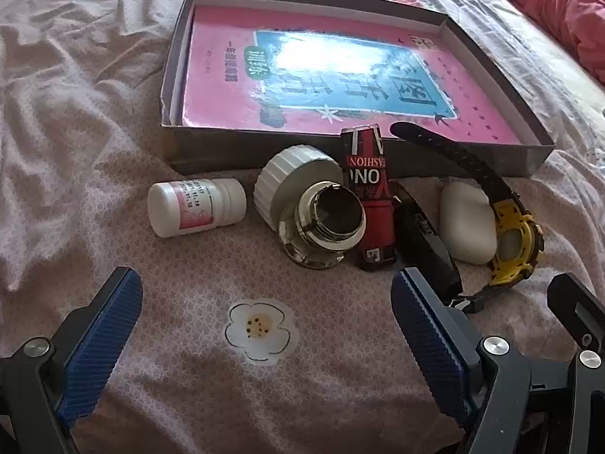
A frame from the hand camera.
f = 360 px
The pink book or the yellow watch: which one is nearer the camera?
The yellow watch
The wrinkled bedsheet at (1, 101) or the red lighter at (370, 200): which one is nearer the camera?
The red lighter
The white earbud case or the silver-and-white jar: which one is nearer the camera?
The silver-and-white jar
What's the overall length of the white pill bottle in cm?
Approximately 5.2cm
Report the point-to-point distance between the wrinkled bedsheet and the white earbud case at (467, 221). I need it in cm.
Approximately 35.2cm
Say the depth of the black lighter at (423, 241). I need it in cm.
Approximately 18.9cm
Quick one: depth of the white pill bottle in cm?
Approximately 17.3cm
